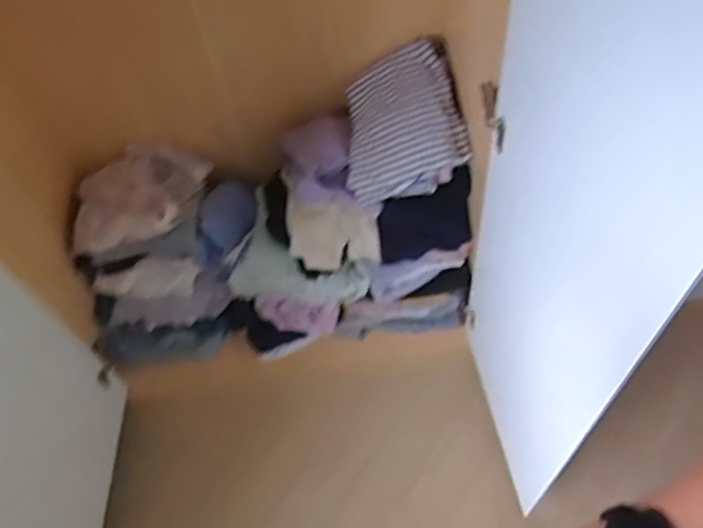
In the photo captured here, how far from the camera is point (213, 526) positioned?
1.394m

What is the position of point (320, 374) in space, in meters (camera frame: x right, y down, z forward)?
(-0.072, 0.260, 1.510)

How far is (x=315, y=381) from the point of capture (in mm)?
1508

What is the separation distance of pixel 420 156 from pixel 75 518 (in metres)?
0.968

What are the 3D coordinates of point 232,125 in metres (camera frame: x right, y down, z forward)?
(-0.273, -0.319, 1.452)

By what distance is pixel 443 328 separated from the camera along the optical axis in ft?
4.898

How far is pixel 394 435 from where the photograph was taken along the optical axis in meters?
1.479

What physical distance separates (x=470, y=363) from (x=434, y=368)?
8.5cm

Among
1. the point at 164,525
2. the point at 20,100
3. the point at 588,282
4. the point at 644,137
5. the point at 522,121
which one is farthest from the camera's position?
the point at 164,525

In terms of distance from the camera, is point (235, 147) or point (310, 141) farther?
point (235, 147)

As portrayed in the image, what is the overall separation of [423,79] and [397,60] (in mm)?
92

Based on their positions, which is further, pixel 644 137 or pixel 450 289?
pixel 450 289

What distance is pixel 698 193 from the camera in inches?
31.41

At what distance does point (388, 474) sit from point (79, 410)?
679 mm

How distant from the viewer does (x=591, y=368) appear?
1130mm

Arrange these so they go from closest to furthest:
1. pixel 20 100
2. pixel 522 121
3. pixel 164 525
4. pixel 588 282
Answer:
pixel 522 121, pixel 588 282, pixel 20 100, pixel 164 525

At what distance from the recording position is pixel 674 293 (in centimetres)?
93.8

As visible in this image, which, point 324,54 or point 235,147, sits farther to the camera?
point 235,147

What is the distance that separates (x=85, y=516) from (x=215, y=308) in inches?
19.06

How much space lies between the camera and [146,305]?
4.670 feet

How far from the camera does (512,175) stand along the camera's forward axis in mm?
981

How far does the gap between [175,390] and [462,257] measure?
0.709m

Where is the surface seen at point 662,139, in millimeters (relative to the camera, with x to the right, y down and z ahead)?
(385, -154, 763)
